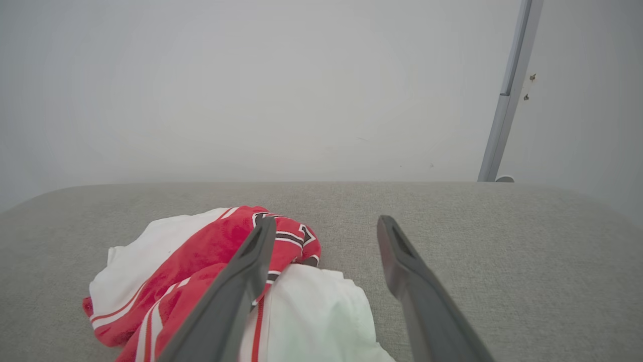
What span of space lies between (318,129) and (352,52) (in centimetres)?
16.7

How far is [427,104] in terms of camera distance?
0.50 m

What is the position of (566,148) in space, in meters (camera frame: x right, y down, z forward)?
(0.558, -0.074, 0.547)

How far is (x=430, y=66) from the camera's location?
1.526 feet

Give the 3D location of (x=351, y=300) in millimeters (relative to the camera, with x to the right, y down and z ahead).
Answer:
(21, 80, 166)

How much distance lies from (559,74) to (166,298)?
719 mm

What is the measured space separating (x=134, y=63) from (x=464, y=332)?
0.70 m

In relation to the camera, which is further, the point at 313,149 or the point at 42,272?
the point at 313,149

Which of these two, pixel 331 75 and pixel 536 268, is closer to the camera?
pixel 536 268

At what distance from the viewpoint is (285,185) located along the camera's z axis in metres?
0.42

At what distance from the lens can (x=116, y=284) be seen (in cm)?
22.5

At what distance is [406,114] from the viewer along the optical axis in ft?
1.68

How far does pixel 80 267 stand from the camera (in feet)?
0.95

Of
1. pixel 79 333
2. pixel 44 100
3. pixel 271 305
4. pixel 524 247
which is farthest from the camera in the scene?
pixel 44 100

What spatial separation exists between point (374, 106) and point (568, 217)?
0.35 meters

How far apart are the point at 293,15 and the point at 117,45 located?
1.268 ft

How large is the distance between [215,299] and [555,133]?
2.403 ft

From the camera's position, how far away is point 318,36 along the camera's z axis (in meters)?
0.46

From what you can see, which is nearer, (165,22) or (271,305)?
(271,305)

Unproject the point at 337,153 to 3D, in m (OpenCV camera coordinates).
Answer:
(0.039, -0.061, 0.573)

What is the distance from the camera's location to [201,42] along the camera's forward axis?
490 mm

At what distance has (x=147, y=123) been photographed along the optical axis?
59.6 centimetres

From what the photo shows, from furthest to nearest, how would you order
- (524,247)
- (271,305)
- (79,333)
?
1. (524,247)
2. (79,333)
3. (271,305)
